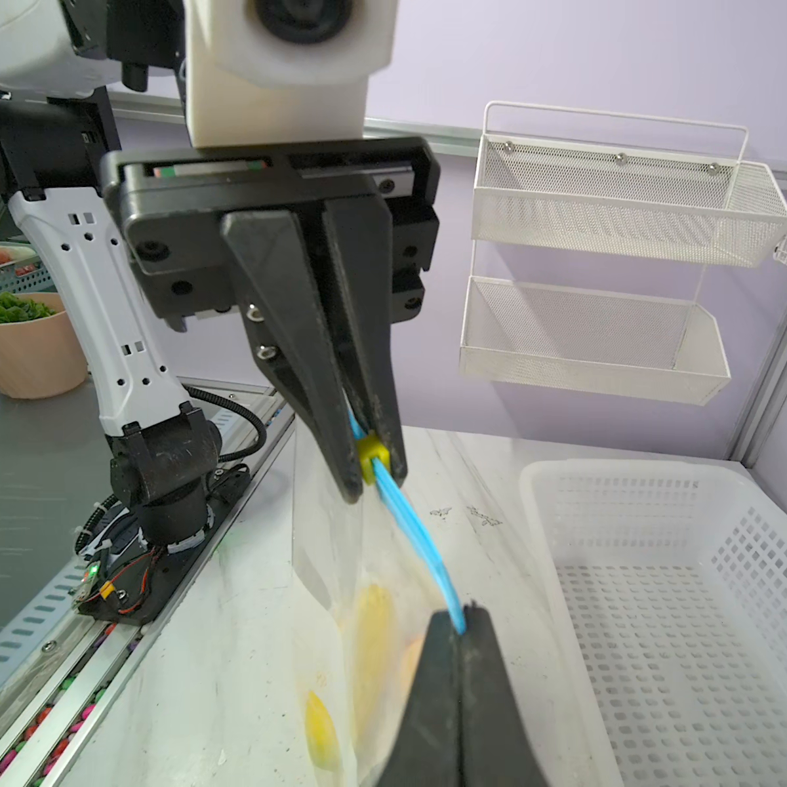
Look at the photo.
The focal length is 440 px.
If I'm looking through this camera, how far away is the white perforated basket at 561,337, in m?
The white perforated basket at 561,337 sits about 0.654m away.
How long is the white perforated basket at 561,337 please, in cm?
I'd say 34.3cm.
